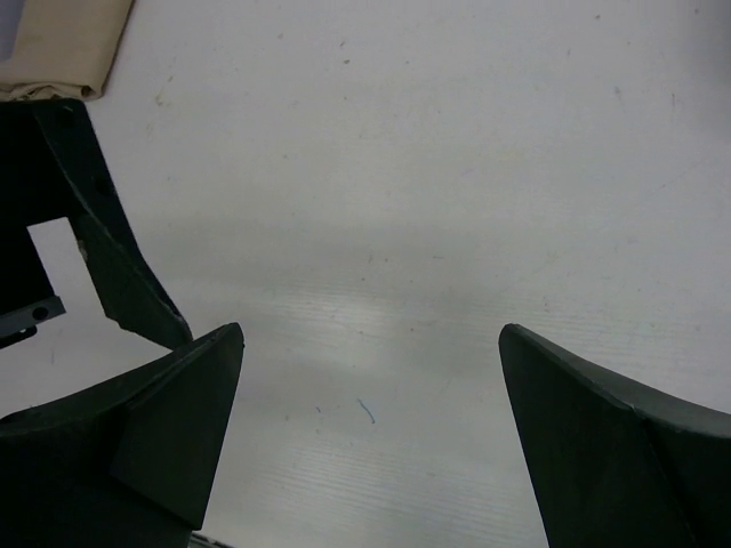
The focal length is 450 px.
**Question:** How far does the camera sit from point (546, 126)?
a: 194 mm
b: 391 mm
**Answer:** b

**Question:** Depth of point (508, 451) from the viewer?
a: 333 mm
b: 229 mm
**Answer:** a

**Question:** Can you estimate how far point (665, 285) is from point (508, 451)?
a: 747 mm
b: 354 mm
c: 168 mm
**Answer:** c

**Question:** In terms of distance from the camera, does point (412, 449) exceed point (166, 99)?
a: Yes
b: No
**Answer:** b

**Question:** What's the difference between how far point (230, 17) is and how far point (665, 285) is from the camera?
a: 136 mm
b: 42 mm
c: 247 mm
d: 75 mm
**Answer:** c

